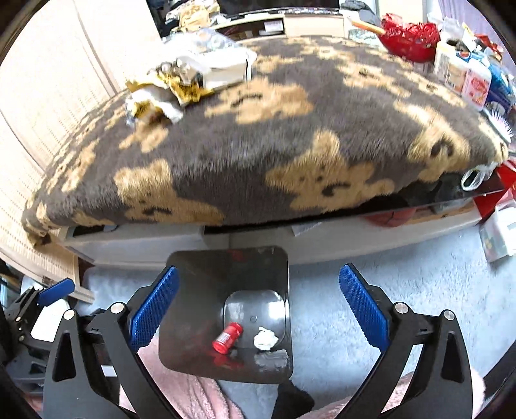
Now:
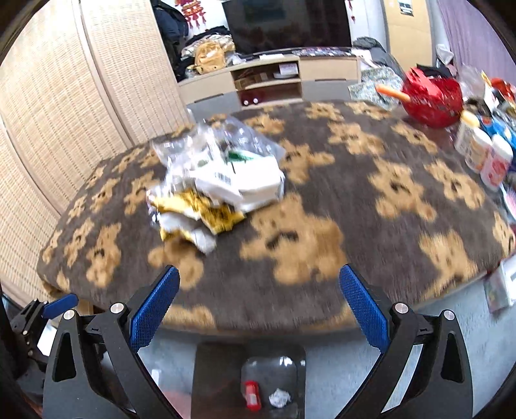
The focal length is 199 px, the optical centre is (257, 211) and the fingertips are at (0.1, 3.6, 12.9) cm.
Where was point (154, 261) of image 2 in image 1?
[124, 146]
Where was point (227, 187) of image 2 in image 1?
[196, 59]
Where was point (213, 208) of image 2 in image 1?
[183, 86]
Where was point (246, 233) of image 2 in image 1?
[212, 102]
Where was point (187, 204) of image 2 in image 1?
[159, 79]
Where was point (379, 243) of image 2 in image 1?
[346, 98]
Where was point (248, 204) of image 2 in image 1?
[216, 82]
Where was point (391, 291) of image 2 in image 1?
[367, 128]
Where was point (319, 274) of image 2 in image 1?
[282, 114]
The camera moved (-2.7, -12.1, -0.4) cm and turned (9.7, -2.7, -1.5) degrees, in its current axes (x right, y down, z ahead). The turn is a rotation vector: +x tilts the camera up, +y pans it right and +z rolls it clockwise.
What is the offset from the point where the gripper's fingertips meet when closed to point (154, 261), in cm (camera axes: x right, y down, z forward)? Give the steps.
Same point in image 1: (124, 146)
Lens distortion: too large to triangulate
Depth ≈ 23.3 cm
Right of the camera ≈ -13.7 cm
Down from the camera ≈ 6.7 cm
Offset = (right, down, depth) - fingertips = (-13.7, 6.7, 23.3) - (0.1, 3.6, 12.9) = (-13.8, 3.1, 10.4) cm
Would the fingertips close on that exact spot? no
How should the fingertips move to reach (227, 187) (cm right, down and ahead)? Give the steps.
Same point in image 1: (196, 59)
Lens distortion: too large to triangulate
Depth ≈ 20.0 cm
Right of the camera = (x - centre x) × depth / focal length = (227 - 257) × 20.0 / 199 = -3.0 cm
Down from the camera = (y - centre y) × depth / focal length = (187 - 211) × 20.0 / 199 = -2.4 cm
Offset = (right, down, depth) - fingertips = (-3.0, -2.4, 20.0) - (0.1, 3.6, 12.9) = (-3.1, -6.0, 7.1) cm
Would the fingertips close on that exact spot? no
